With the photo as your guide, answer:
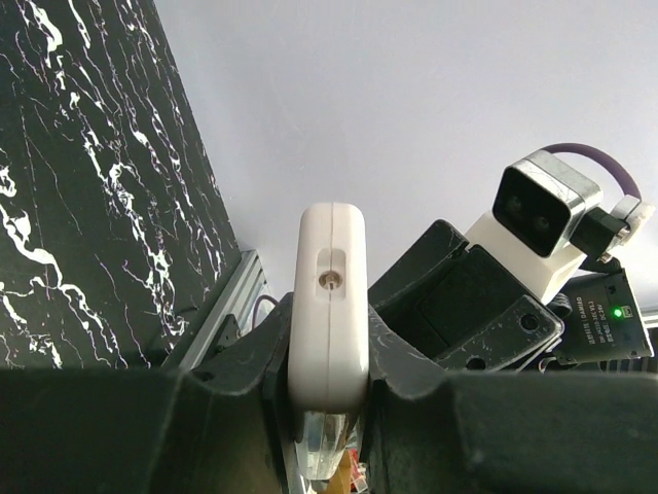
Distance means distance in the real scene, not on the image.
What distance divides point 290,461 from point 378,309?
0.111m

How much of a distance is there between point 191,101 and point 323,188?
0.888 feet

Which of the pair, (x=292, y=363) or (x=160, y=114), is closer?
(x=292, y=363)

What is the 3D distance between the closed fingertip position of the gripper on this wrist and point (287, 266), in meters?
0.690

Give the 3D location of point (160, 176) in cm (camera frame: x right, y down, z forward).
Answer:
(-22.1, -9.7, 51.9)

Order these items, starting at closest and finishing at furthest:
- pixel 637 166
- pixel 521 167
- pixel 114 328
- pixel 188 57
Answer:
pixel 521 167 < pixel 114 328 < pixel 188 57 < pixel 637 166

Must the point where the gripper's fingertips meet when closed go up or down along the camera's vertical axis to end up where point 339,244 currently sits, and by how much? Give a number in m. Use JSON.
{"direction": "up", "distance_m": 0.021}

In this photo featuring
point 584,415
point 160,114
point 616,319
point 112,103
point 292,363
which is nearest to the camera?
point 584,415

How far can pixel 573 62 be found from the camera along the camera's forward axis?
2.109 feet

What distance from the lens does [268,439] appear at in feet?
0.228

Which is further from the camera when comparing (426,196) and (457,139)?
(426,196)

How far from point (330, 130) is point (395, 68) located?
147 mm

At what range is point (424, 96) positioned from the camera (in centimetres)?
67.7

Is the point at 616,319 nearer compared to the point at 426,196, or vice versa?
the point at 616,319

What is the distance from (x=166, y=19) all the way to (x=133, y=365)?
0.525m

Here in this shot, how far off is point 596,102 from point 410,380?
0.782m

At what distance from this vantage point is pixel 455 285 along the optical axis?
0.701 ft

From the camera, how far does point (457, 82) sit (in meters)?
0.666

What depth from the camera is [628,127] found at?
678mm

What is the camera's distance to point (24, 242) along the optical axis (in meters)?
0.306

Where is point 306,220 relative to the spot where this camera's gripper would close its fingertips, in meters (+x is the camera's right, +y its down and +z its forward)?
(-0.004, -0.027, -0.047)

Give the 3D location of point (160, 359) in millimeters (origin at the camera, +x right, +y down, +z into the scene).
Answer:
(-191, 123, 449)

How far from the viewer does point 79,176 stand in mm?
375

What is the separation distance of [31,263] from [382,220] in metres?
0.577

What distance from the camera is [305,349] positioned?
3.18 inches

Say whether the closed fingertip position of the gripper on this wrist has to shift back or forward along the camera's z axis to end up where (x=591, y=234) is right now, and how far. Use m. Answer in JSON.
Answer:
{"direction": "forward", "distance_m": 0.046}

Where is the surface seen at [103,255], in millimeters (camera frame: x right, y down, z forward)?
(-222, 5, 389)
